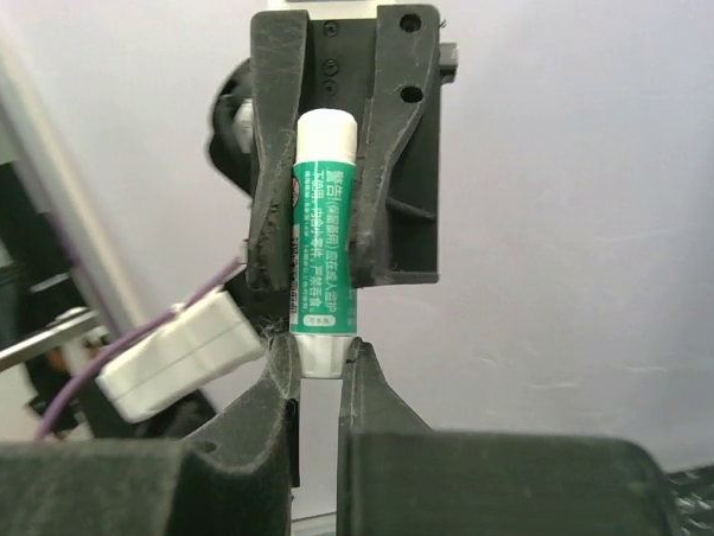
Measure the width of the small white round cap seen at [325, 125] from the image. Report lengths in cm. Around 1.7 centimeters, I'd say.
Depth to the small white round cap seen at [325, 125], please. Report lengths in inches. Looks like 5.6 inches.
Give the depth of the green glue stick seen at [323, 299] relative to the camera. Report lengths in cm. It's about 13.5 centimeters away.
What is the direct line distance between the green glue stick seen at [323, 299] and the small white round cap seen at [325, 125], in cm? Somewhere around 4.9 centimeters.
